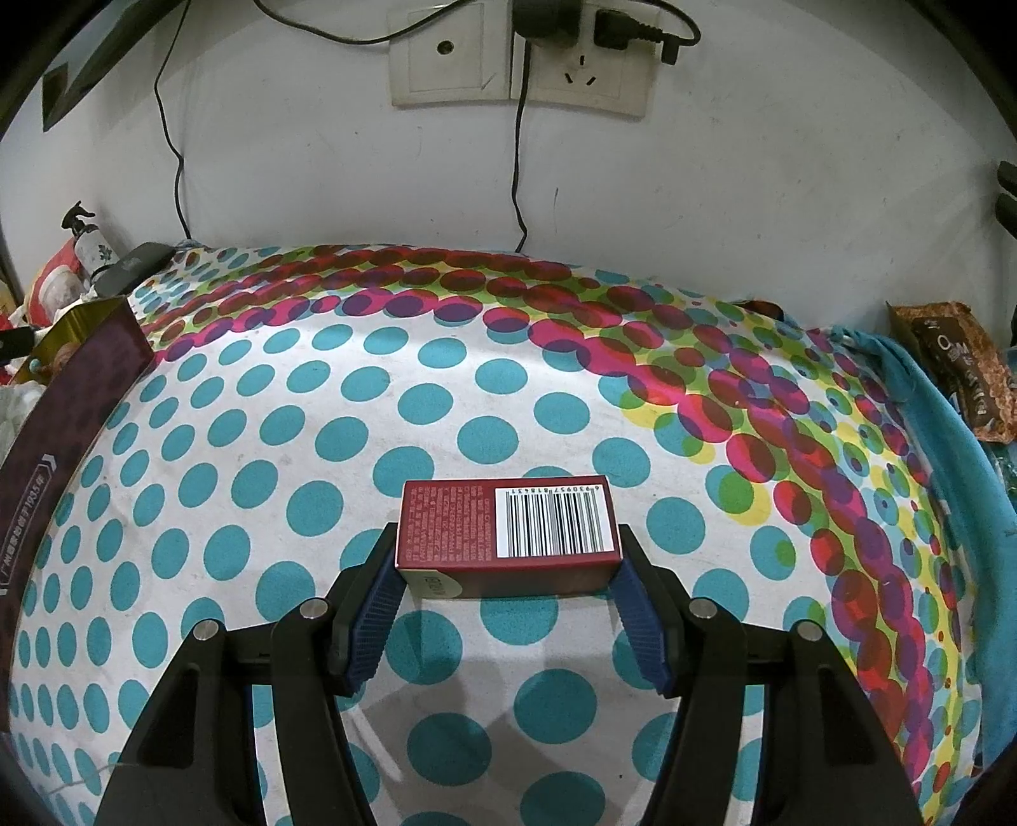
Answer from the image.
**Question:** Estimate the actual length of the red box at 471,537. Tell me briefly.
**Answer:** 62 millimetres, roughly.

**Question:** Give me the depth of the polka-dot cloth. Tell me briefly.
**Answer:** Around 182 millimetres.

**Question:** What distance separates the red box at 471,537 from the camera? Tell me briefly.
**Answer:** About 103 millimetres from the camera.

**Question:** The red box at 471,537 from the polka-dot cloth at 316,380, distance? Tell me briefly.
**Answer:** Close to 130 millimetres.

